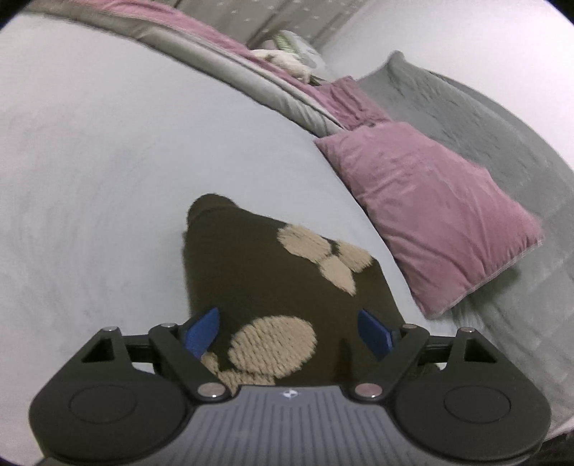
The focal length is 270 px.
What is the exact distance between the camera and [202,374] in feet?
0.217

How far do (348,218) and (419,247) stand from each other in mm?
169

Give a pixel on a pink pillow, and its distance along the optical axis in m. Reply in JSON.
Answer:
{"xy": [434, 212], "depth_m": 0.528}

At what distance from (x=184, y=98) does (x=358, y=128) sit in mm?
565

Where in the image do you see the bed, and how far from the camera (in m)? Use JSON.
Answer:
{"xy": [107, 151], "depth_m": 0.226}

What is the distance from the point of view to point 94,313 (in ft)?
0.449

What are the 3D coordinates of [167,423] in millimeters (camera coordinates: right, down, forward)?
(-27, 39, 45)

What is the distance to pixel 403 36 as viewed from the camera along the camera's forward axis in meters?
1.240

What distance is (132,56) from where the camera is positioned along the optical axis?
41.2cm

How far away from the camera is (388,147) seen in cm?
66.8

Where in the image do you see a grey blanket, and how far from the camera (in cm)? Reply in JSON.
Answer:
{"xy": [502, 136], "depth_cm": 66.7}

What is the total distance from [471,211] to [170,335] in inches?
24.15

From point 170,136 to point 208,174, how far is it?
0.280 ft

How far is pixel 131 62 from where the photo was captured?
39.0 cm

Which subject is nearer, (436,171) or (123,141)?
(123,141)

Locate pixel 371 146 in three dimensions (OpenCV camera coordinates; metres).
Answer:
(0.233, -0.287, 0.691)

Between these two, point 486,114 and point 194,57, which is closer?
point 194,57

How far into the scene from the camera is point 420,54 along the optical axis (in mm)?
1122

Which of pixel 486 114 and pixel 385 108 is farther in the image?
pixel 385 108

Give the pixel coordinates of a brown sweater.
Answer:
[272,283]

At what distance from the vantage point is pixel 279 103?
0.754 m
